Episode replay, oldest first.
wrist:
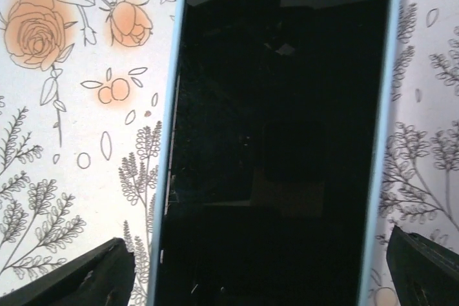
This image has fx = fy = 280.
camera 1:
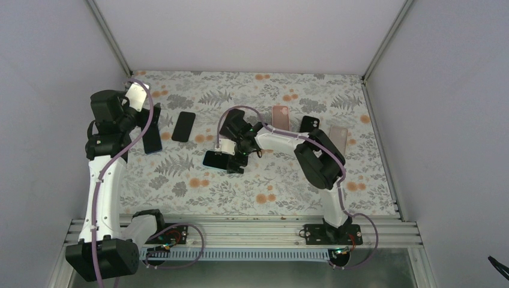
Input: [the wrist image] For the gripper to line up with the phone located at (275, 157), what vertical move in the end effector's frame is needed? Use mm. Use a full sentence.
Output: The gripper's vertical error to the phone located at (275, 157), expressed in its own frame, is 26 millimeters up.
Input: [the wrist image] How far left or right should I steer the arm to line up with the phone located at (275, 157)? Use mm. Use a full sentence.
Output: Measured left/right from the fingertips, the phone located at (275, 157) sits 3 millimeters right.
